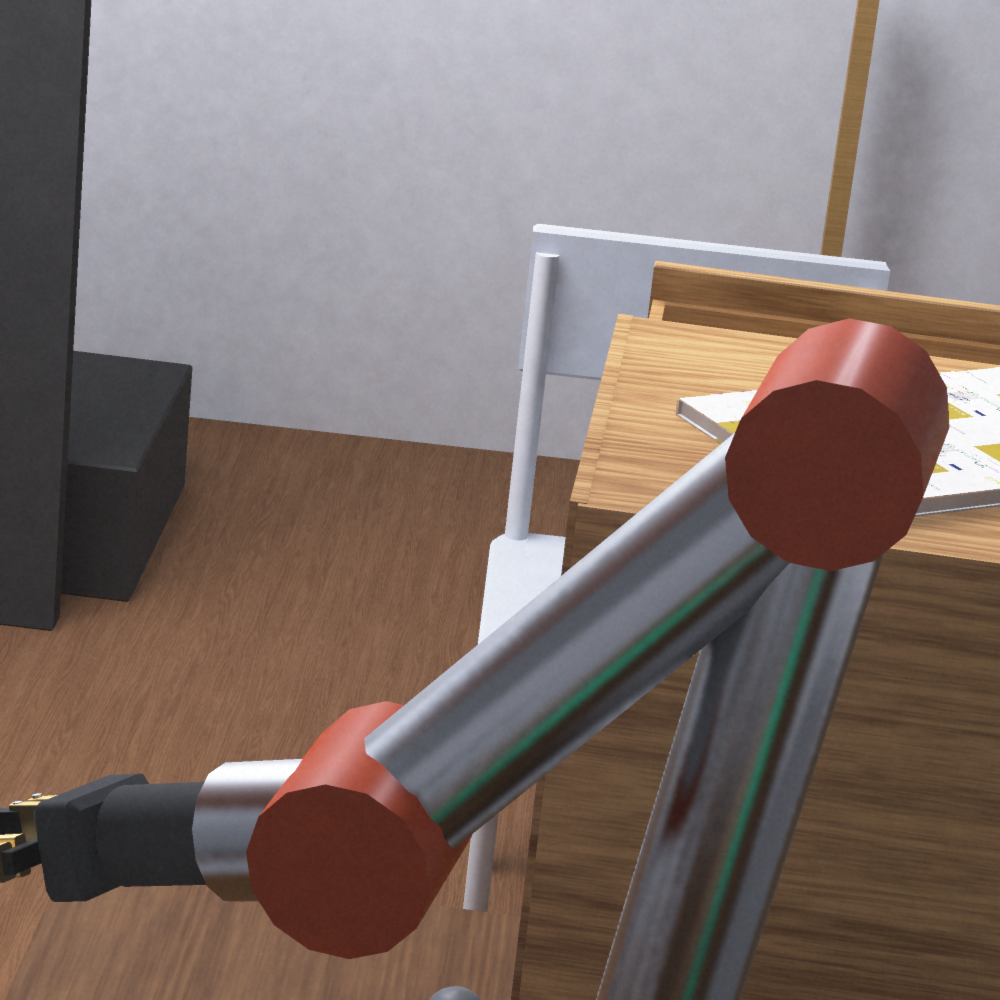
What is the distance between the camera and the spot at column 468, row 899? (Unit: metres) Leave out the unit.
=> 3.43
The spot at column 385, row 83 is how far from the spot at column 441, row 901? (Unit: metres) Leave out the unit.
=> 1.73
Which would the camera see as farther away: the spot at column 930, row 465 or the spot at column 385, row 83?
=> spot at column 385, row 83
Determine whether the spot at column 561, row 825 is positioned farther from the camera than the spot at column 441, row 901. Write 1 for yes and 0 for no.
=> 0
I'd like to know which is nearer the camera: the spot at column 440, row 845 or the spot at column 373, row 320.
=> spot at column 440, row 845
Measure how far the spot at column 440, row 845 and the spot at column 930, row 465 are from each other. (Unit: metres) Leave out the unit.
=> 0.26
